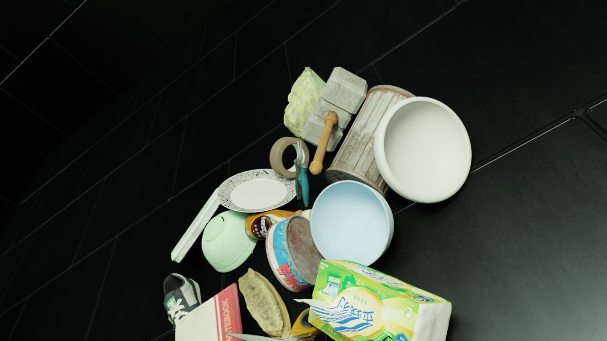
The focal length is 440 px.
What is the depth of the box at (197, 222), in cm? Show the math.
Edges: (218, 190), (171, 258)
Real span parallel to the image plane ≈ 20.8 cm
Span in the image = √((218 − 171)² + (258 − 190)²) = 83 px
Distance = focal length × real span / span in the image = 440 × 20.8 / 83 = 110.3 cm
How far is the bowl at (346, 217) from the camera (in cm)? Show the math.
Edges: (351, 180), (352, 261)
Real span parallel to the image plane ≈ 14.1 cm
Span in the image = √((352 − 351)² + (261 − 180)²) = 81 px
Distance = focal length × real span / span in the image = 440 × 14.1 / 81 = 76.6 cm
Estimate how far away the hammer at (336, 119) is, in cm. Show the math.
Edges: (361, 77), (311, 172)
Real span parallel to the image plane ≈ 21.3 cm
Span in the image = √((361 − 311)² + (172 − 77)²) = 107 px
Distance = focal length × real span / span in the image = 440 × 21.3 / 107 = 87.6 cm
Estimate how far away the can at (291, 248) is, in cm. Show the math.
Edges: (281, 221), (306, 288)
Real span parallel to the image plane ≈ 12.8 cm
Span in the image = √((306 − 281)² + (288 − 221)²) = 72 px
Distance = focal length × real span / span in the image = 440 × 12.8 / 72 = 78.2 cm
